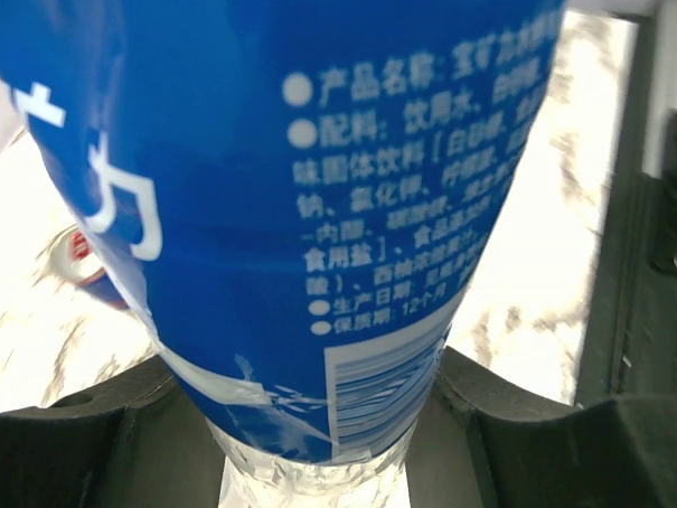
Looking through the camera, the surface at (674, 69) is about 518 millimeters away.
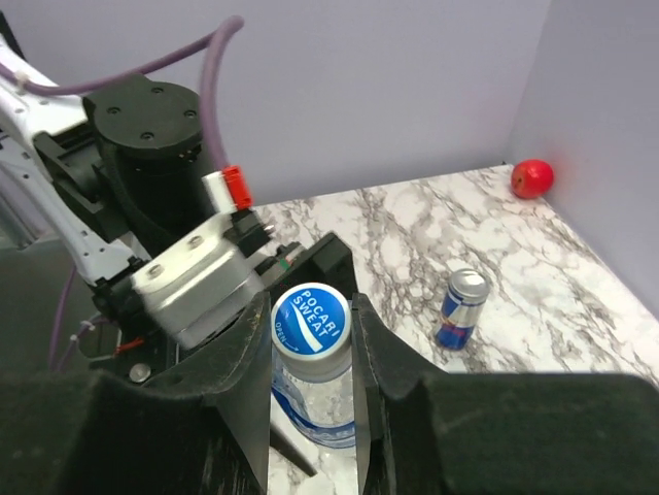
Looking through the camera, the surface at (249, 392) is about 91 millimeters away.
